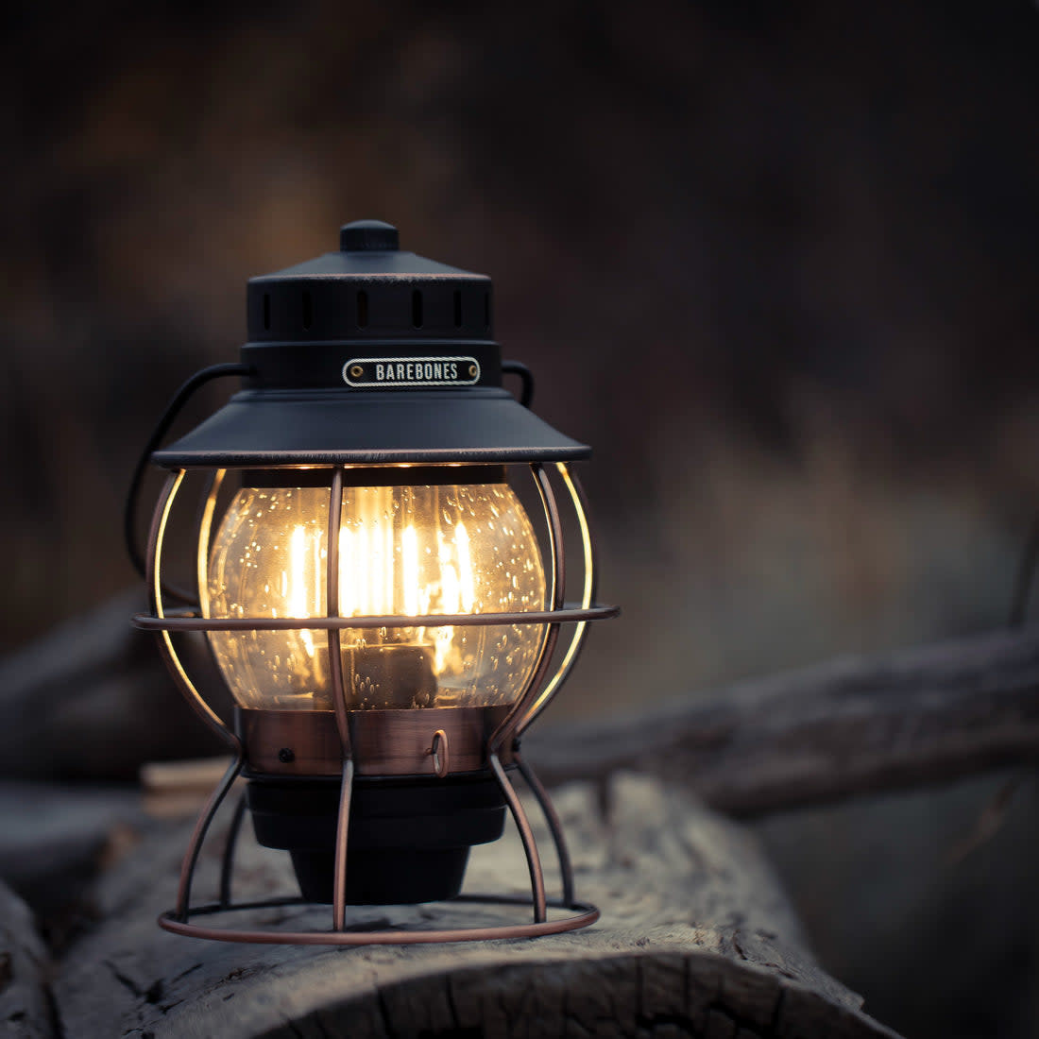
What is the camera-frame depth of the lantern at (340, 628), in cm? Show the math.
Edge pixels: (349, 223), (408, 943)
Actual size parallel to the image plane ≈ 23.5 cm
Size in pixels = √((408 - 349)² + (943 - 223)²) = 722 px
Focal length ≈ 3010 px
Distance from the camera = focal length · actual size / size in pixels = 3010 · 23.5 / 722 = 98.0 cm
